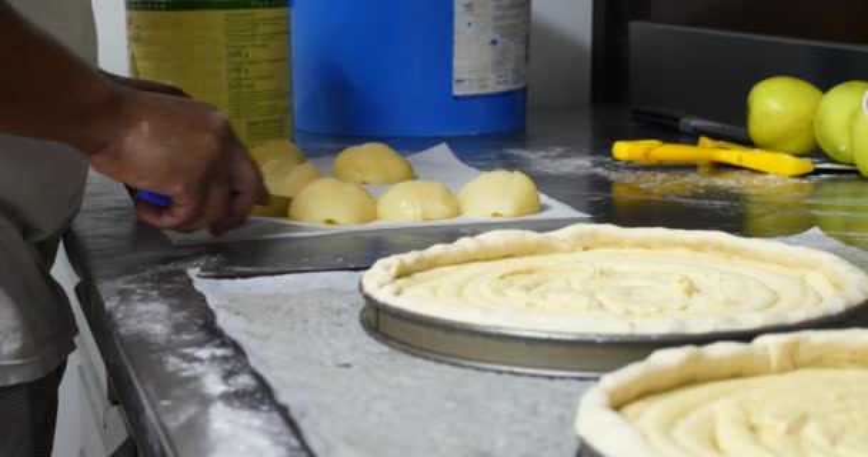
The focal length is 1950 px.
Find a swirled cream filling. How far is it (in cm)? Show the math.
Pixel: (611, 292)
Edges: (389, 292), (834, 287)
Size in pixels = √((834 - 389)² + (292 - 287)²) = 445 px
Actual size ≈ 26.8 cm
Distance from the camera = focal length · actual size / size in pixels = 1950 · 26.8 / 445 = 117.4 cm
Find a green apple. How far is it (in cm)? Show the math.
Pixel: (783, 114)
Edges: (781, 76), (785, 152)
Size in pixels = √((785 - 781)² + (152 - 76)²) = 76 px
Actual size ≈ 6.8 cm
Distance from the camera = focal length · actual size / size in pixels = 1950 · 6.8 / 76 = 174.5 cm
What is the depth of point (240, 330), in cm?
116.8
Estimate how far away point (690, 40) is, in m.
2.010
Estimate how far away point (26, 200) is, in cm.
135.1
